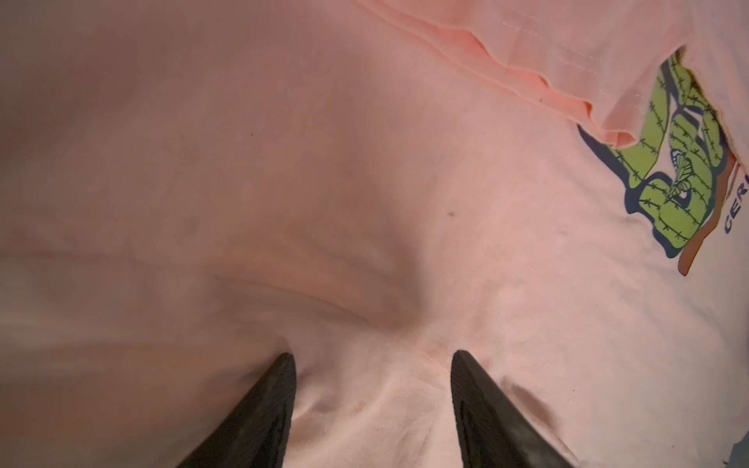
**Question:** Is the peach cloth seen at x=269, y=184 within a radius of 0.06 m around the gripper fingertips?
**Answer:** nope

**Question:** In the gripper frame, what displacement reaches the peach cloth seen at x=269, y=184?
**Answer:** left by 0.033 m, then up by 0.060 m, then forward by 0.020 m

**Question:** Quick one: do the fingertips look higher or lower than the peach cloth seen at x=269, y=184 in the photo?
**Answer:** lower

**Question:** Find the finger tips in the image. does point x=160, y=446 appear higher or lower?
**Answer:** lower

